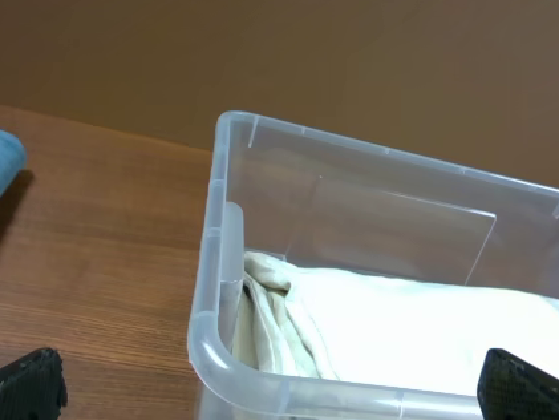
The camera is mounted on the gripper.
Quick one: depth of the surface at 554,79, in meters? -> 0.595 m
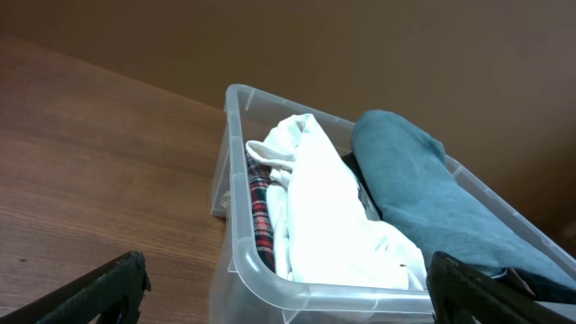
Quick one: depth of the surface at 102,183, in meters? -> 0.317 m
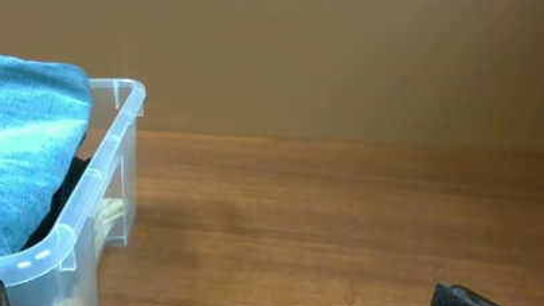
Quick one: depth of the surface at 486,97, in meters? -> 0.606 m
